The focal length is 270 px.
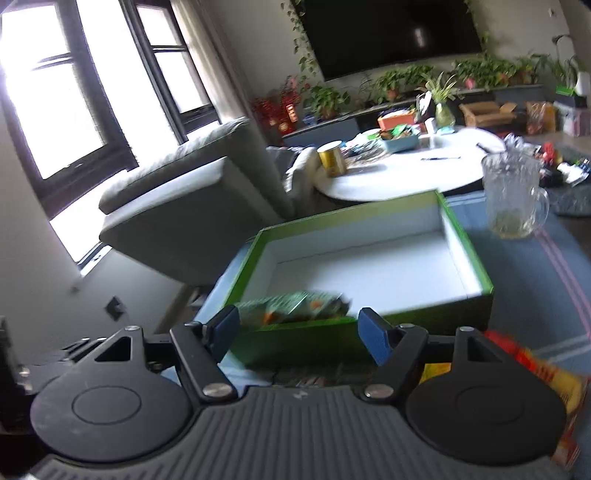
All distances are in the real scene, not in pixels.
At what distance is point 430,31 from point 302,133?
157.7 cm

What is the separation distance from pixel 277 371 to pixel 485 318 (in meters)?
0.22

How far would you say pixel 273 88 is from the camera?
226.1cm

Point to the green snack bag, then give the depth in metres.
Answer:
(296, 308), 0.240 metres

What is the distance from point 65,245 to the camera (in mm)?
828

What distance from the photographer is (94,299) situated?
88.5cm

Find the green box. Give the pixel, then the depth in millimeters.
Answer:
[362,259], 384 millimeters

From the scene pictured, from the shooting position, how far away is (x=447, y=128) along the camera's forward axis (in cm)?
98.4

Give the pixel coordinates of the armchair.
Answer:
(192,218)

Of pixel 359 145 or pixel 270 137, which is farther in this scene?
pixel 270 137

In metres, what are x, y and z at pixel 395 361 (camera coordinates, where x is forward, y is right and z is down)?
(0.068, 0.027, 0.032)

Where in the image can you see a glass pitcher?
(513,196)

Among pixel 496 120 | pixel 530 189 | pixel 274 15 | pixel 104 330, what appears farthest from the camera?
pixel 274 15

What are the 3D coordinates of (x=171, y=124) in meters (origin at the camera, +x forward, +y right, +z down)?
(1.668, -0.903, -0.853)

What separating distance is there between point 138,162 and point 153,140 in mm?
321

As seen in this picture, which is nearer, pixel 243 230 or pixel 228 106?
pixel 243 230

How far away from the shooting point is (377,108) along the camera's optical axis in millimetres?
2040

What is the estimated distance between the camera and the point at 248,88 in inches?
88.99

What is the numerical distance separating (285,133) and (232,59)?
2.969 ft

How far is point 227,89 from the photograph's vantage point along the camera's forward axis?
79.70 inches

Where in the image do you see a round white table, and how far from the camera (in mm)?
(406, 174), 790 mm

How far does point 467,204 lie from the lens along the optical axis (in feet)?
1.28
